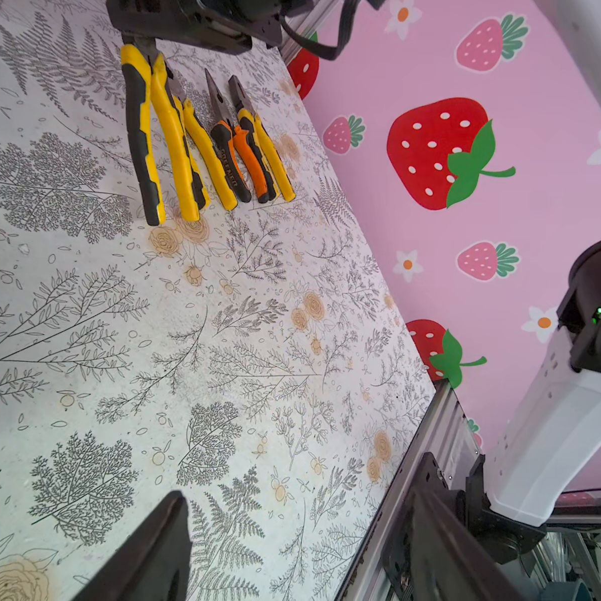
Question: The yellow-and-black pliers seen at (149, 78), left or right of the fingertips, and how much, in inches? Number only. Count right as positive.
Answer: -4.6

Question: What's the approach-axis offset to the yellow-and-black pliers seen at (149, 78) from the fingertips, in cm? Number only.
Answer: 23.0

